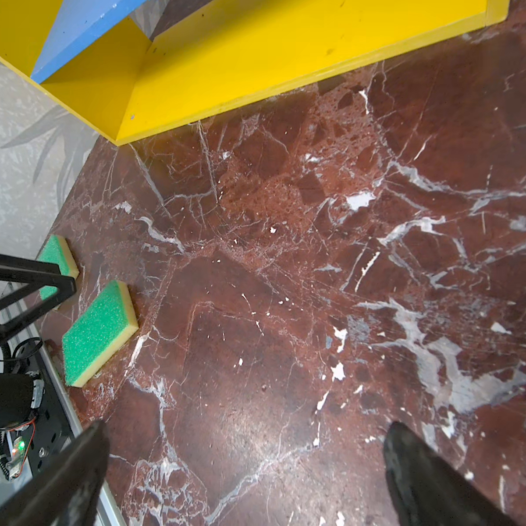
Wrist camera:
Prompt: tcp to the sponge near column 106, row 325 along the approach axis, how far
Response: Close to 0.221 meters.

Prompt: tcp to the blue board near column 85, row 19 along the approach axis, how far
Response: Close to 0.340 meters.

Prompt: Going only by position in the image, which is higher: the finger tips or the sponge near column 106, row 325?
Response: The sponge near column 106, row 325 is higher in the image.

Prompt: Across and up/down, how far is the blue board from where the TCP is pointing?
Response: Shift it 0.166 meters to the left and 0.166 meters up.

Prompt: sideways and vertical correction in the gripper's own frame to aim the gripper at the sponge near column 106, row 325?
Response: To center the sponge near column 106, row 325 on the tool axis, the gripper moves 0.157 meters to the left and 0.128 meters down.

